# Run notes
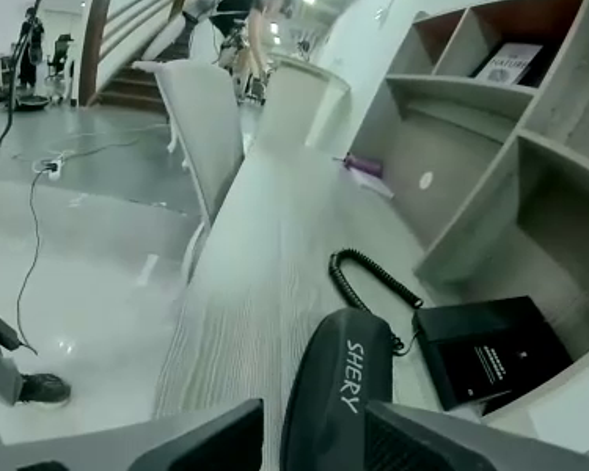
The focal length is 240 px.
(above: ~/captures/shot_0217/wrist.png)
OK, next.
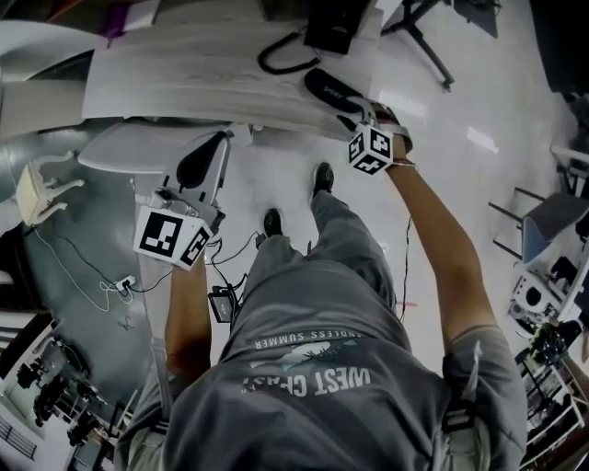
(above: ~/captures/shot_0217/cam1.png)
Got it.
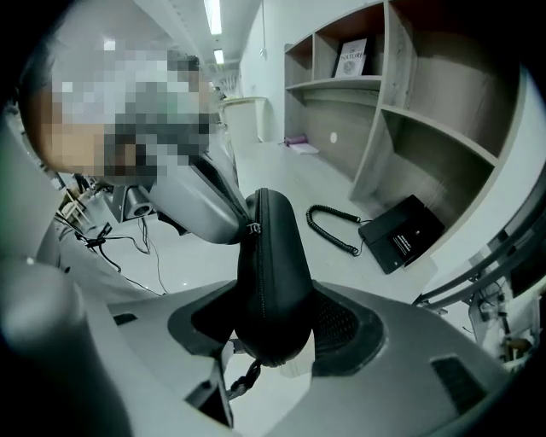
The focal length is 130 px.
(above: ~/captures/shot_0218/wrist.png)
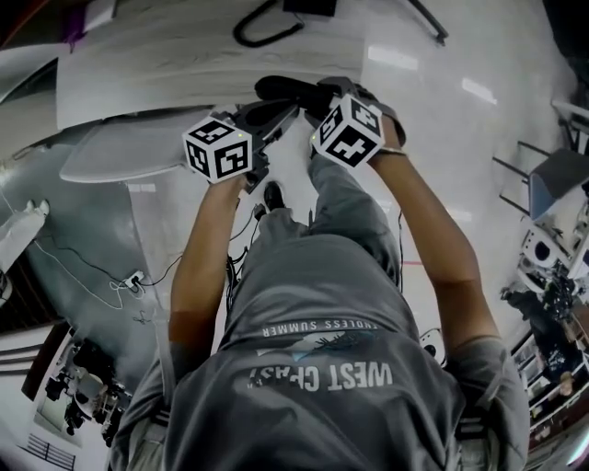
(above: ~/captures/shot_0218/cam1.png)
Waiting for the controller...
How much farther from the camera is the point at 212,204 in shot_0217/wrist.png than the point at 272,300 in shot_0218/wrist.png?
304 mm
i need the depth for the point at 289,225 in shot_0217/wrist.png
373 mm
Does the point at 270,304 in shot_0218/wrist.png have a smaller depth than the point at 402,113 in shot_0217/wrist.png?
yes
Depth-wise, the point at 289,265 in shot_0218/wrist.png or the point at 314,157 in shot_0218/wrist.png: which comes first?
the point at 289,265 in shot_0218/wrist.png
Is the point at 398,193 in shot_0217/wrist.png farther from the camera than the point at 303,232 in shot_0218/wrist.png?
yes
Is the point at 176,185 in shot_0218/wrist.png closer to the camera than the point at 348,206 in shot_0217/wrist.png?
yes
